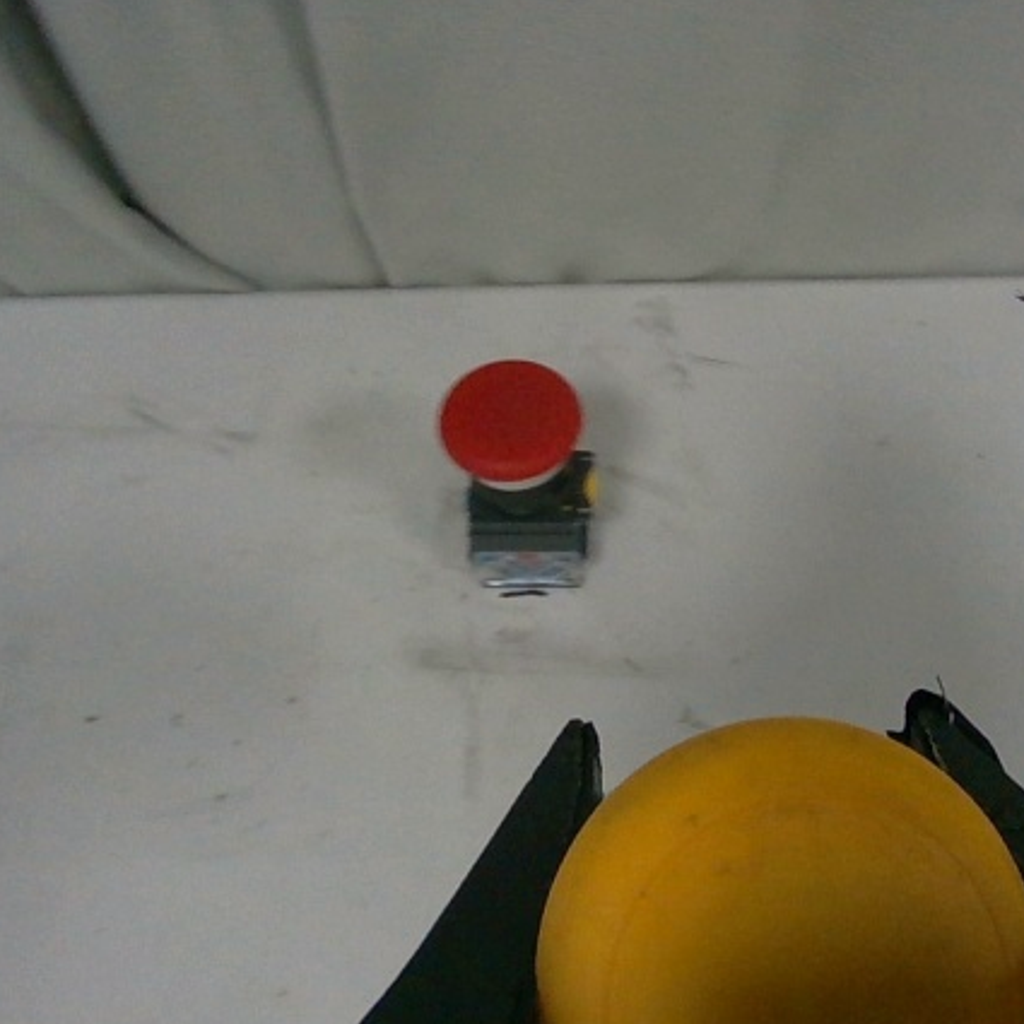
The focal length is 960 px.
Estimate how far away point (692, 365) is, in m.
0.35
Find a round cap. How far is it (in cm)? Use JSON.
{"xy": [786, 904], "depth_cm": 6.7}
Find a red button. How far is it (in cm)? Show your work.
Position in the image: (514, 415)
Endpoints: (443, 433), (578, 410)
Span in pixels = sqrt((578 - 443)^2 + (433 - 410)^2) = 137 px
True span ≈ 3.6 cm
Distance = focal length * true span / span in pixels = 960 * 3.6 / 137 = 25.2 cm
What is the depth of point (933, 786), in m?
0.07
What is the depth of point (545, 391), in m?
0.25
